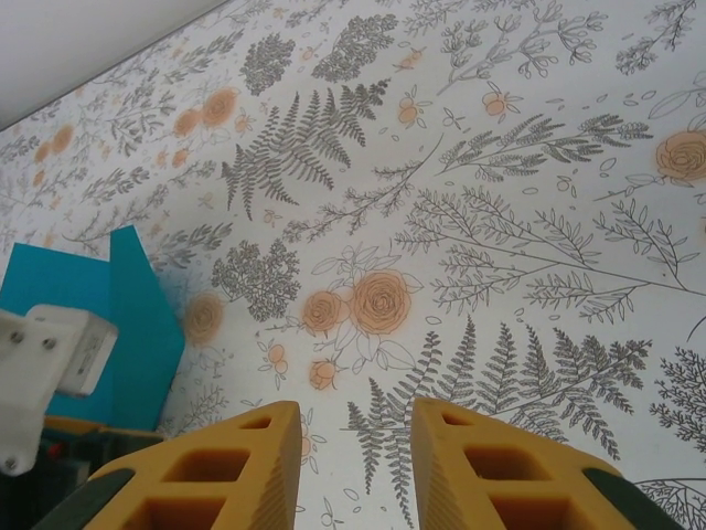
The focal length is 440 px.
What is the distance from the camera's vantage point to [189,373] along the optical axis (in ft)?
1.054

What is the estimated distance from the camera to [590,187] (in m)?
0.227

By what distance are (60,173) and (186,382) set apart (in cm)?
34.5

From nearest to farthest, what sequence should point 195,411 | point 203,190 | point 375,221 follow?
point 375,221
point 195,411
point 203,190

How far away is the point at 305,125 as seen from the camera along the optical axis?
33.7cm

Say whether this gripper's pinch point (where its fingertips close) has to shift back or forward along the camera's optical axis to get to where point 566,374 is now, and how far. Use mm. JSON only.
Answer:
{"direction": "forward", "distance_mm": 115}

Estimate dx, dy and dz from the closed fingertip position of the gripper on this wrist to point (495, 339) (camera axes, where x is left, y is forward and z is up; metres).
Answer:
(-0.074, 0.134, -0.005)

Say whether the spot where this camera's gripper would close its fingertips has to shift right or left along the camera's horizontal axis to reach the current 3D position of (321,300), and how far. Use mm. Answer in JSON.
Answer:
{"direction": "left", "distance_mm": 22}

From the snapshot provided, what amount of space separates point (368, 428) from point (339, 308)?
74mm

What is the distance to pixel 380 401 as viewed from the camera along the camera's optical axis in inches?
9.75

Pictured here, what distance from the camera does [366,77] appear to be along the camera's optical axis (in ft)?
1.056

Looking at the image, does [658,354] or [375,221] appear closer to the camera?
[658,354]

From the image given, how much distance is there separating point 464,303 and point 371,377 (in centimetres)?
6.9

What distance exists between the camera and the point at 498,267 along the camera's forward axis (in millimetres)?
238

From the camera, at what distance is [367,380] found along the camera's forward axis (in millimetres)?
255

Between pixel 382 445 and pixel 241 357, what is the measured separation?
4.69 inches

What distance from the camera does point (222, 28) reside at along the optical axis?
1.411ft

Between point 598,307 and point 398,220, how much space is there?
0.400 ft

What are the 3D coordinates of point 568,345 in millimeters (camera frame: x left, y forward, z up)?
(-105, 211, -40)

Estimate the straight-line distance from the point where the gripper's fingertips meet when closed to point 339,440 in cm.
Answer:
17.3

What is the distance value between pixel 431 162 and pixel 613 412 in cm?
16.9

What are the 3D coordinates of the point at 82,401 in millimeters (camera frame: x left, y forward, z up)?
(191, 302, -96)

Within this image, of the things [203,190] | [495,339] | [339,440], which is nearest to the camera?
[495,339]

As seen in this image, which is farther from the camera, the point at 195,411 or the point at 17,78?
the point at 17,78

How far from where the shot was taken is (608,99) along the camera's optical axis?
0.772 feet

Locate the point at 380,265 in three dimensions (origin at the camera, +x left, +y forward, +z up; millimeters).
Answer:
(-16, 272, -1)

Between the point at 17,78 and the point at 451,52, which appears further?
the point at 17,78
